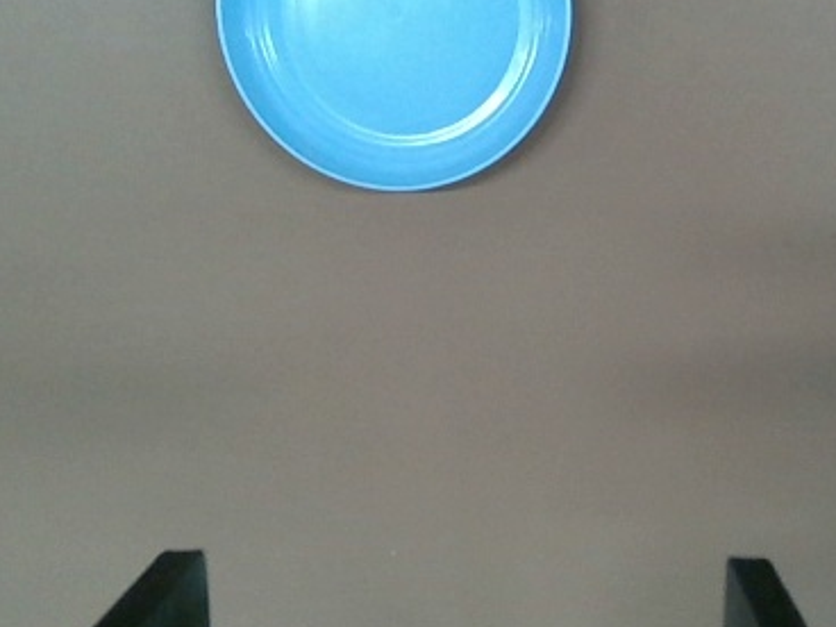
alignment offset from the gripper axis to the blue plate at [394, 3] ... 0.065 m to the left and 0.165 m up
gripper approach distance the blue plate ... 0.362 m
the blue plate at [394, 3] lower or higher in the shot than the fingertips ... higher
